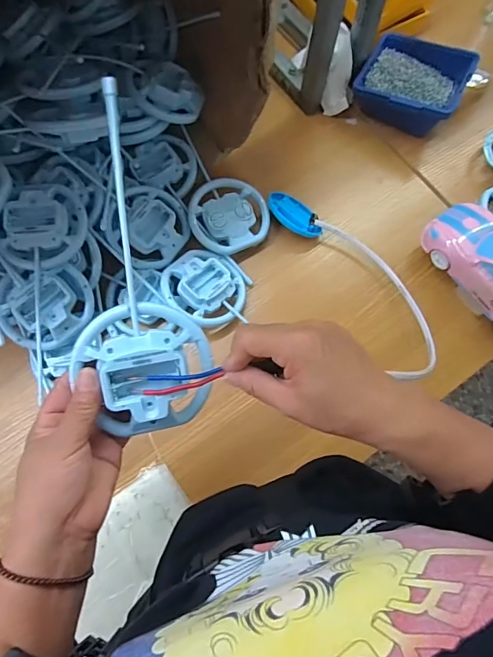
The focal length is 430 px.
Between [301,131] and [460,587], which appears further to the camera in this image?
[301,131]

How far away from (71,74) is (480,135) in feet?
1.746

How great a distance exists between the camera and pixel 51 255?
49.5 centimetres

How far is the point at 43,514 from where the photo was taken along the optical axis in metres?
0.277

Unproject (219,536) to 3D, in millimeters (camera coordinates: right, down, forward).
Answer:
(-20, 155, 324)

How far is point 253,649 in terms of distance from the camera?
0.158 metres

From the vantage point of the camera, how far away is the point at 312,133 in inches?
25.42

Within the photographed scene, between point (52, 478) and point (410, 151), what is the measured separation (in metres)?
0.604

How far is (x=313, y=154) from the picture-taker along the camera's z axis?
651 mm

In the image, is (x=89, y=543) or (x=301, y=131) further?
(x=301, y=131)

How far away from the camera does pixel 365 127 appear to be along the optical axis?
2.071ft

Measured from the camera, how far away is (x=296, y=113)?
2.101ft

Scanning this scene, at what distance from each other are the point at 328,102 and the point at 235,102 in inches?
6.19

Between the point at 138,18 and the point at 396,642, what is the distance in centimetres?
71.0

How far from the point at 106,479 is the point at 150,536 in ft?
0.653

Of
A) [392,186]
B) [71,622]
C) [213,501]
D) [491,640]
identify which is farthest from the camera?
[392,186]

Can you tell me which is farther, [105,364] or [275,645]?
[105,364]

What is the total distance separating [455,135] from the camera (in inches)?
23.99

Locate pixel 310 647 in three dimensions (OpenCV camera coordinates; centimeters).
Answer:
(2.3, 11.4, 15.5)

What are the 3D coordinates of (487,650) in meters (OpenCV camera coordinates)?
(0.078, 0.104, 0.140)

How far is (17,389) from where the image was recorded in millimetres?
548

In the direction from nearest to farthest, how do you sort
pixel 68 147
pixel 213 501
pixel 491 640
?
pixel 491 640
pixel 213 501
pixel 68 147

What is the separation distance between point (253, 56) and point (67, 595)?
53.1 cm
